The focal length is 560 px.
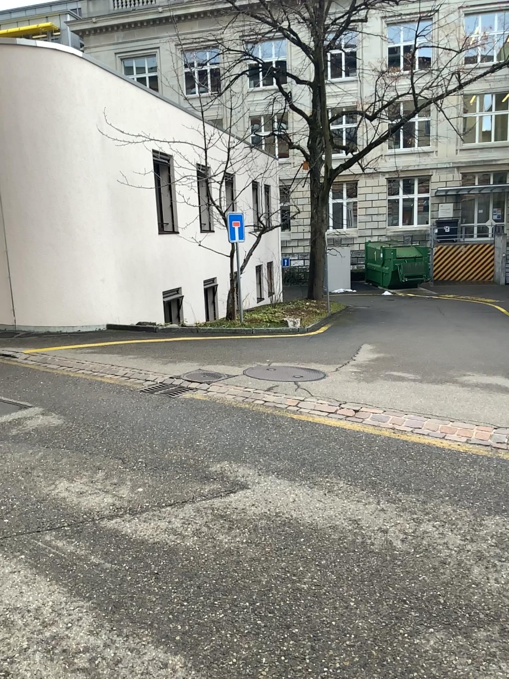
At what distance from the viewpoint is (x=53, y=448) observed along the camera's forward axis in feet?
13.4

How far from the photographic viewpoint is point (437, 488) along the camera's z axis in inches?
138

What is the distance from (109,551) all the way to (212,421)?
2.02m

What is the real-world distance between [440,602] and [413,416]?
2.51 meters

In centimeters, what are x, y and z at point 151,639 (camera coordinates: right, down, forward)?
(-40, 120, 220)

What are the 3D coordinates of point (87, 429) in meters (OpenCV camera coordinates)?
(-1.31, 0.77, 4.47)

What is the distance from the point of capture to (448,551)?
2.80m

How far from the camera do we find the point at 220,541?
2.89 m

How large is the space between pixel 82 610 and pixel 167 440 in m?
1.97

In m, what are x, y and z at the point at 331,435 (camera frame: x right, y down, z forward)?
(0.61, 0.81, 4.43)

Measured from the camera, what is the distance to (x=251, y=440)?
4.32 meters

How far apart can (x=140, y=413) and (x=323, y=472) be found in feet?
6.16

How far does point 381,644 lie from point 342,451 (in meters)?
1.95

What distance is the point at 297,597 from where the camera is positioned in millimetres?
2453

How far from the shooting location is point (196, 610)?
2.36 metres

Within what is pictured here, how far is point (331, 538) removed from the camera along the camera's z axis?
2926 mm

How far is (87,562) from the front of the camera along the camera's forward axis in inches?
106
